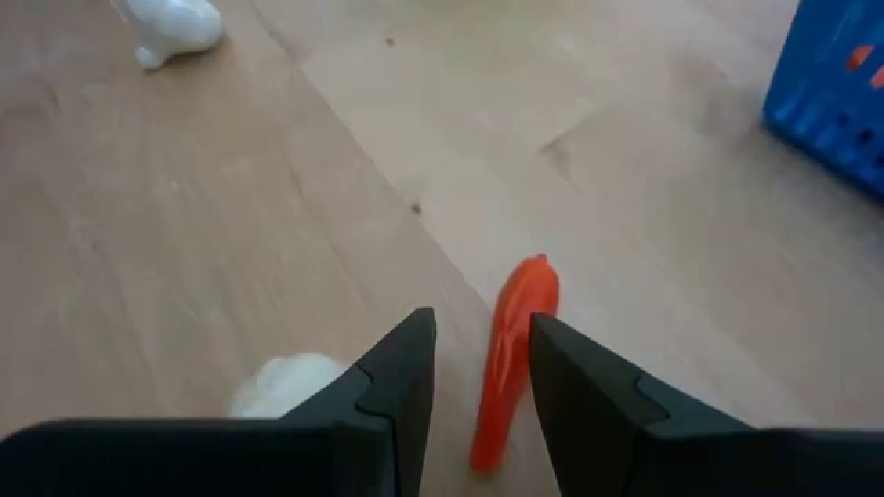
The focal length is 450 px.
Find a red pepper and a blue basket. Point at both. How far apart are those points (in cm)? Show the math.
Red pepper: at (529, 294), depth ≈ 12.2 cm
Blue basket: at (823, 104), depth ≈ 12.5 cm
Offset across the image ≈ 9.9 cm
Depth offset = 12.5 - 12.2 = 0.3 cm
Total distance = √(offset across the image² + depth offset²) = √(9.9² + 0.3²) = 9.9 cm
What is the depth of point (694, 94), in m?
0.16
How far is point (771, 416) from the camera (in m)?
0.11
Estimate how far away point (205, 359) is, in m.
0.13
